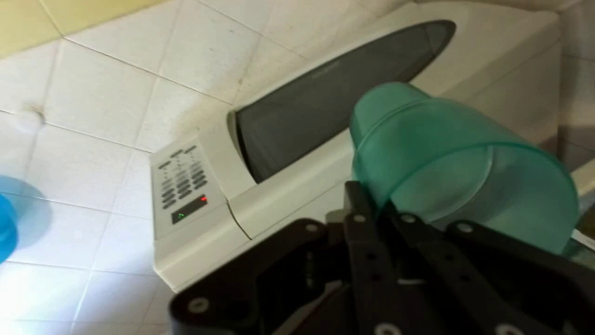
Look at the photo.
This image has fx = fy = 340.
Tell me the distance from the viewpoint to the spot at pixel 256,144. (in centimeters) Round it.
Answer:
41 centimeters
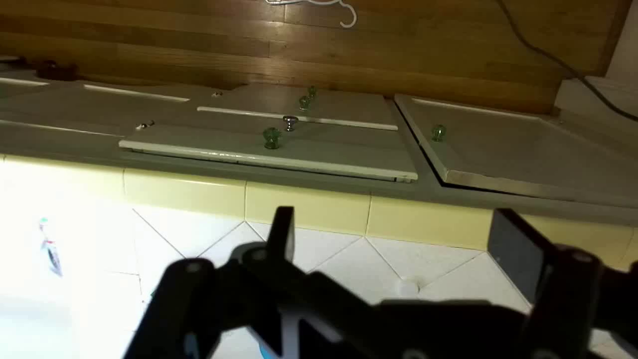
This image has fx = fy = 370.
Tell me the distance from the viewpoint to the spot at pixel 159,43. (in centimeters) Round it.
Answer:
131 centimeters
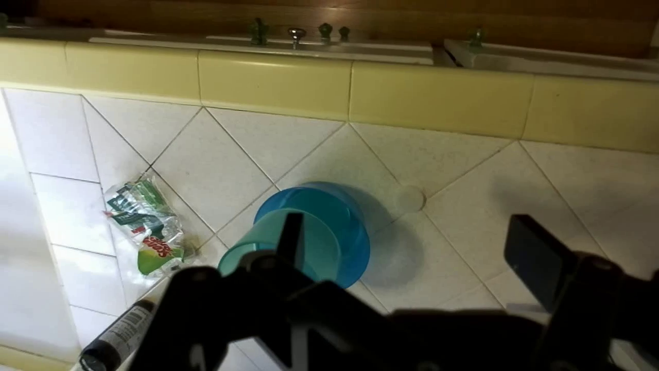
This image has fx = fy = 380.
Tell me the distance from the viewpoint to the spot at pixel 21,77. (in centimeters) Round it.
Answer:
43 centimeters
